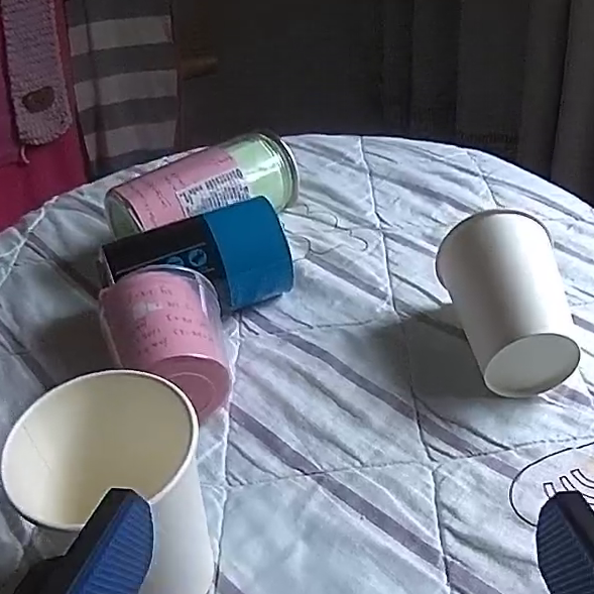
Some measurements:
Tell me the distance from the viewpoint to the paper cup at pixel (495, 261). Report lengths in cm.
31.7 cm
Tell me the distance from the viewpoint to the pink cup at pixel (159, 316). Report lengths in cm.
29.9 cm
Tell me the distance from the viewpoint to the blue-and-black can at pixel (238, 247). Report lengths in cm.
35.4 cm
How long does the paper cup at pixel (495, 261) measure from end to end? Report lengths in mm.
103 mm
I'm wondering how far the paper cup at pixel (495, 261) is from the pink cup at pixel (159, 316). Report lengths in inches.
6.8 in
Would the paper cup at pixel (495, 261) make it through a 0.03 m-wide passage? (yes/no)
No
